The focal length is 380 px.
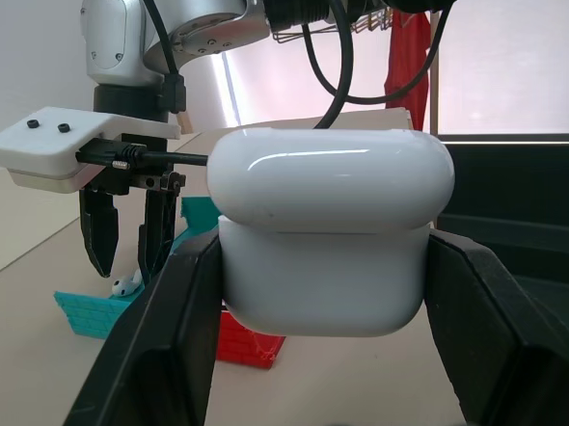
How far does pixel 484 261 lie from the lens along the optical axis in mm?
72

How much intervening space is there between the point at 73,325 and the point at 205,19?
0.689ft

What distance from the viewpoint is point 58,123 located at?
18.8cm

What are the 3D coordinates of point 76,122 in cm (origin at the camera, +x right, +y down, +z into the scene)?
(-10.5, -4.6, 19.1)

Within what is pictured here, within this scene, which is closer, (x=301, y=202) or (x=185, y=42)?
(x=301, y=202)

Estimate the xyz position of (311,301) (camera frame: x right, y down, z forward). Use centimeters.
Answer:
(0.6, 2.0, 8.7)

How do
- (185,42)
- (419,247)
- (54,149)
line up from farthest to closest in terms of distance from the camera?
(185,42) > (54,149) > (419,247)

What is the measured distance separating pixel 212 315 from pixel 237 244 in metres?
0.017

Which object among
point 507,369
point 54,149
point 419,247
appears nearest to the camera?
point 507,369

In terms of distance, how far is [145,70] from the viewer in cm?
24.3

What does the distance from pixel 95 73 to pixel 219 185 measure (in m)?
0.206

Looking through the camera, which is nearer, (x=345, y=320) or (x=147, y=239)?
(x=345, y=320)

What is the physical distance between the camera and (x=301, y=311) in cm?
8.7

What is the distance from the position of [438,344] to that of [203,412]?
52 mm

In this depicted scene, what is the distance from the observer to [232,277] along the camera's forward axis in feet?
0.295

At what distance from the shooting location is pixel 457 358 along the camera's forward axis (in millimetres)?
73

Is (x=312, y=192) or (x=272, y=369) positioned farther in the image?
(x=272, y=369)

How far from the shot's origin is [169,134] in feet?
0.829

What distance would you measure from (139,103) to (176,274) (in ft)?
0.673

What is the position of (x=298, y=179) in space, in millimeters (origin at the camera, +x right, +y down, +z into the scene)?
(3, -6, 72)

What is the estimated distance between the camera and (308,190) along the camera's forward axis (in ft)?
0.236

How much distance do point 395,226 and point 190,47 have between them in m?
0.221

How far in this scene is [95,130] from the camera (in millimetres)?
189
